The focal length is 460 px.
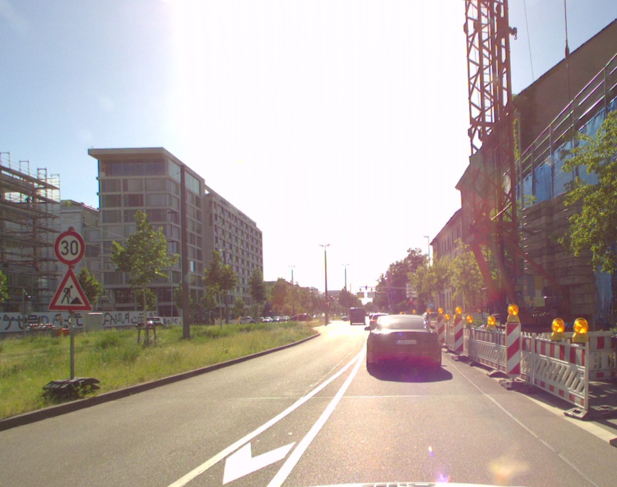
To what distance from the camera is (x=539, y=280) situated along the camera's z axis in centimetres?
1347

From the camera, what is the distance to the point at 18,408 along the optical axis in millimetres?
7477

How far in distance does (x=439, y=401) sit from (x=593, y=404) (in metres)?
2.47

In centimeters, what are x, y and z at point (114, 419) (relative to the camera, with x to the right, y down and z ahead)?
(-276, 256, 708)

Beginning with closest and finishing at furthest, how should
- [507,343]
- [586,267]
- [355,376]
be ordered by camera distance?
[507,343] < [355,376] < [586,267]

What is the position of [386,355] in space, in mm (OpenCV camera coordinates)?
(1920, 2655, 10741)

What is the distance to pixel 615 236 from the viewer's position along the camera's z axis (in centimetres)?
1025

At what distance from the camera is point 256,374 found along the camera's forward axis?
11.4 m

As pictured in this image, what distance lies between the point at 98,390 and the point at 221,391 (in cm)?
207

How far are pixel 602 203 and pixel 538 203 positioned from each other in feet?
15.7

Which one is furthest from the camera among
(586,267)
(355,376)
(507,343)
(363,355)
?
(363,355)

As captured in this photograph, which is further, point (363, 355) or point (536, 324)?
point (363, 355)

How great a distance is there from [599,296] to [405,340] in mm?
9914

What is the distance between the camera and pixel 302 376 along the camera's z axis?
10758mm

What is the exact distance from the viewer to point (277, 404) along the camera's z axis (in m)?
7.50

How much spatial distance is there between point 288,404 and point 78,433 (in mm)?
2887

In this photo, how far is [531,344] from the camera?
804cm

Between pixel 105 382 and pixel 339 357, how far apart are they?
25.2 feet

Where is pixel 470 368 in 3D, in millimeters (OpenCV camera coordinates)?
(4277, 3227, 11321)

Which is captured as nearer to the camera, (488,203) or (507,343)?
(507,343)

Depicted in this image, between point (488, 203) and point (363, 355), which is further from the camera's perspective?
point (363, 355)

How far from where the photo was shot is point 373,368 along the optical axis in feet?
38.1

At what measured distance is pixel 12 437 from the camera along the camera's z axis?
20.7 ft
